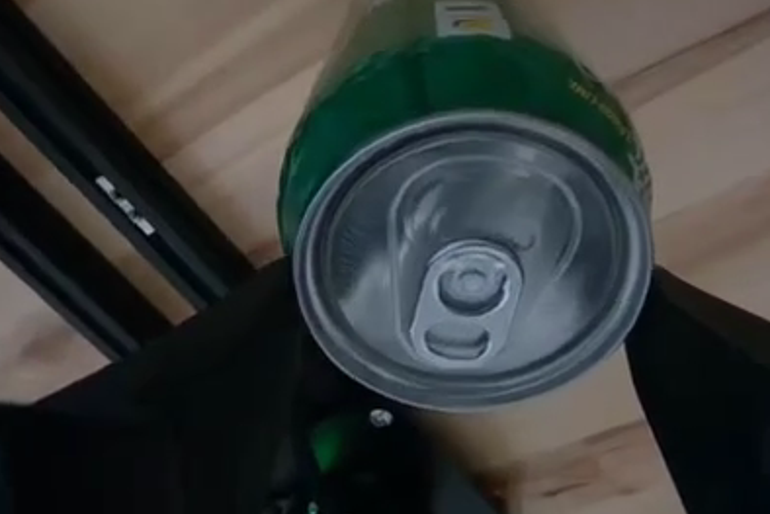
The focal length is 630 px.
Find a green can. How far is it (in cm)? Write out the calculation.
Position in the image: (466, 194)
Edges: (323, 348), (589, 70)
Size in the image = √((589 - 323)² + (348 - 70)²) = 385 px
Actual size ≈ 6.1 cm
Distance from the camera = focal length · actual size / size in the image = 630 · 6.1 / 385 = 10.0 cm
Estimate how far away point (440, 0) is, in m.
0.123
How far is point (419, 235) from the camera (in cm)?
9.3
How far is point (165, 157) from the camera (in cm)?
24.1
